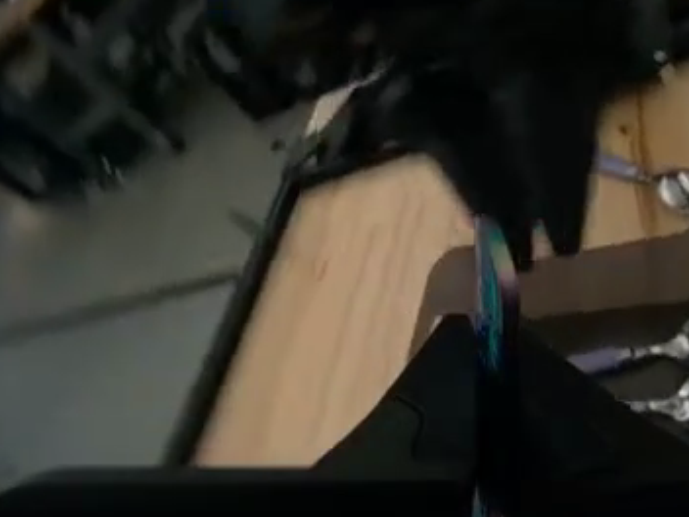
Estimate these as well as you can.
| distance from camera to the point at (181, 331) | 2.443 m |
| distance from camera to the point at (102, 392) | 2.519 m |
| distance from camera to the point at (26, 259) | 4.090 m |
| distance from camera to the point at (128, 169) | 4.026 m |
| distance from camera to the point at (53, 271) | 3.670 m |
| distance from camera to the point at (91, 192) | 4.119 m |
